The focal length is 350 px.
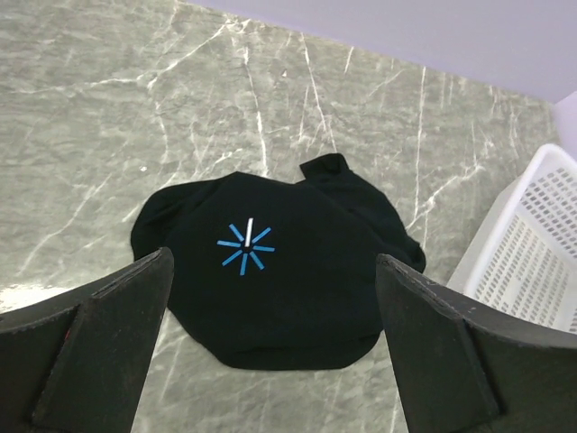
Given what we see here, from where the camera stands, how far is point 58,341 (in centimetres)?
7.6

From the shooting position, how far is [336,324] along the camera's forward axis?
1.125ft

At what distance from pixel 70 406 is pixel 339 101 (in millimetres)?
527

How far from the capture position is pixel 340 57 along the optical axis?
0.573 metres

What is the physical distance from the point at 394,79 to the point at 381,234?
347mm

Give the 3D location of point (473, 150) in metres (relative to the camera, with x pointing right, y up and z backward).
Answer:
(0.325, 0.120, -0.611)

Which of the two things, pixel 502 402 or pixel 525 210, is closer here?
pixel 502 402

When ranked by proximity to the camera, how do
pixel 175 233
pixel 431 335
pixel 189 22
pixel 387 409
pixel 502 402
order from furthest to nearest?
pixel 189 22, pixel 387 409, pixel 175 233, pixel 431 335, pixel 502 402

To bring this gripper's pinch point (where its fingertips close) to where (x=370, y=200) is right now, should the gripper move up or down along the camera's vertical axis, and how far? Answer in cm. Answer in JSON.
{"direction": "up", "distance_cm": 3.9}

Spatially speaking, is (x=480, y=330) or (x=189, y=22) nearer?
(x=480, y=330)

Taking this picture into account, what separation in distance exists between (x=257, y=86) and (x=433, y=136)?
0.304m

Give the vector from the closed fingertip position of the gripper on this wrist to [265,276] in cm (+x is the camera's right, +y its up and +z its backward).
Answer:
(-1.4, -3.6, -18.3)

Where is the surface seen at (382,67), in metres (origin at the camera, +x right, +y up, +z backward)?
(0.163, 0.259, -0.600)

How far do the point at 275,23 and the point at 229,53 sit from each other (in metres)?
0.107

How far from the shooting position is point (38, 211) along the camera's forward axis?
1.157 feet

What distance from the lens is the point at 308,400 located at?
38.2 centimetres

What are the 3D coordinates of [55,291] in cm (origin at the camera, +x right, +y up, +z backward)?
(-22.3, -7.0, -33.5)

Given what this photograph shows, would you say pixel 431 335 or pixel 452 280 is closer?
pixel 431 335

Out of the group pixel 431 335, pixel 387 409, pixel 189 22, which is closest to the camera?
pixel 431 335

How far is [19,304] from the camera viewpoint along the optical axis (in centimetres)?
32.3

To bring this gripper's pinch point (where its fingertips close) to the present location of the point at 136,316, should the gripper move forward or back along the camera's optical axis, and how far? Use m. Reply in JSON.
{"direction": "back", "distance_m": 0.035}

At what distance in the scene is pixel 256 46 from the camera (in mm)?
520

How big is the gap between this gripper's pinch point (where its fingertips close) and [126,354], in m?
0.065

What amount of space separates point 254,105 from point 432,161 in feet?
0.975

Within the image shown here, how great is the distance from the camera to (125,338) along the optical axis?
107 mm

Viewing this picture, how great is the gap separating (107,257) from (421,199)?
0.429m

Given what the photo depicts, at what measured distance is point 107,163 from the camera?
0.391m
